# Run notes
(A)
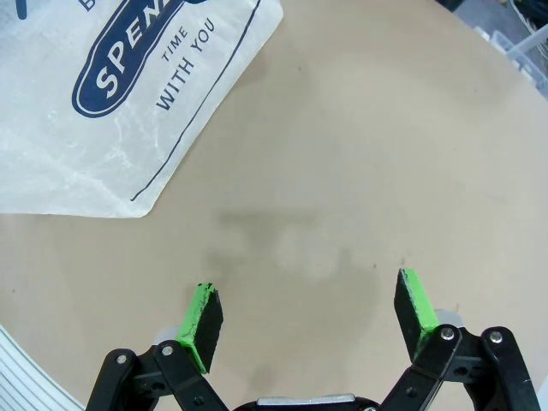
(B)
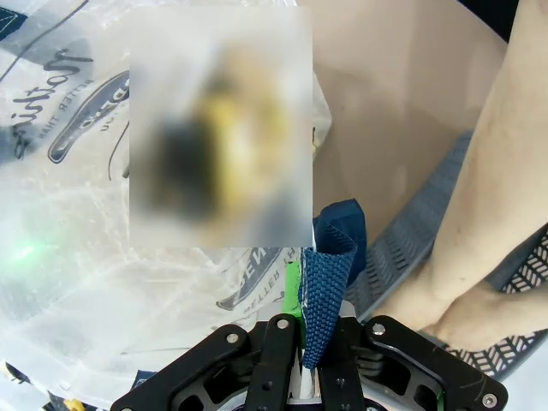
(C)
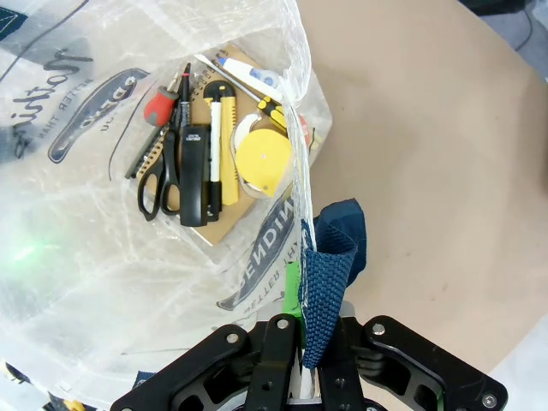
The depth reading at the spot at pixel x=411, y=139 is 33.4 cm.
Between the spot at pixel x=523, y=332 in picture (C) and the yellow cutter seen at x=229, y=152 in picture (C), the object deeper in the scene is the spot at pixel x=523, y=332 in picture (C).
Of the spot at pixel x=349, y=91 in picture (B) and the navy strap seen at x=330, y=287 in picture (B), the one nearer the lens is the navy strap seen at x=330, y=287 in picture (B).
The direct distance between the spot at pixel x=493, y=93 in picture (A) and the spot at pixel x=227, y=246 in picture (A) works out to 36.8 cm.
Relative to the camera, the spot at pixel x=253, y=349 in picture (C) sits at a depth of 9.6 cm.
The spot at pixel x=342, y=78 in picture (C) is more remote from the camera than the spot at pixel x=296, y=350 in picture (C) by 23.5 cm.
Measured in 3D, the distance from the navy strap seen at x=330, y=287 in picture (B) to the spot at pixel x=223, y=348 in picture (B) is 4.0 cm.
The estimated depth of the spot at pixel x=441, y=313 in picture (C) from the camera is 37.2 cm.
